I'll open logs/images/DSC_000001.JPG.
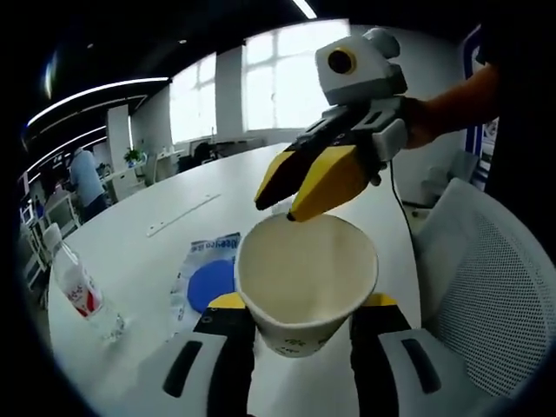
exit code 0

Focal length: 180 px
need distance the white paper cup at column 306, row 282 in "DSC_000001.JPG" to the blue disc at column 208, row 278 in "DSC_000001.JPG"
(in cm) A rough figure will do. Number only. 19
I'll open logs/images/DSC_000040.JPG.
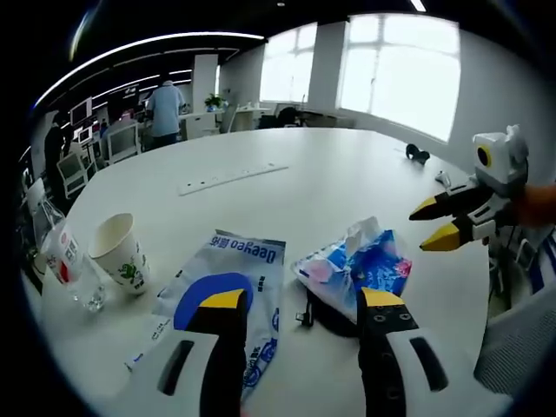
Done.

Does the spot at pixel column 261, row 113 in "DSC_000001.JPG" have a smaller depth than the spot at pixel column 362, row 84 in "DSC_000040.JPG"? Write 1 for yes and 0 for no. 0
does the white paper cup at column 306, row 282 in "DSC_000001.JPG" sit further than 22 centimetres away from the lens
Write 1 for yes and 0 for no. 0
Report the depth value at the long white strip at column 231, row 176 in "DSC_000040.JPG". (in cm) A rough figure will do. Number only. 42
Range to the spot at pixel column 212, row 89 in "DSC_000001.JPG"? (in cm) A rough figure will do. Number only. 263
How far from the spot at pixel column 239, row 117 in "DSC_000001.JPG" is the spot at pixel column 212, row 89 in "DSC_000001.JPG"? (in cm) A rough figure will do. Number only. 101
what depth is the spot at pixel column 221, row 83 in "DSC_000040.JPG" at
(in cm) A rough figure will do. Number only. 507
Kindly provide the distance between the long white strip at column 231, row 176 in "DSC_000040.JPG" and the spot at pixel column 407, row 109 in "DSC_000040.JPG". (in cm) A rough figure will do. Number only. 233
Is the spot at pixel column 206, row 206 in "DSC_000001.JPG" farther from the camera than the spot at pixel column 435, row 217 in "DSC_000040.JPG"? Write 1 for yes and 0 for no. 1
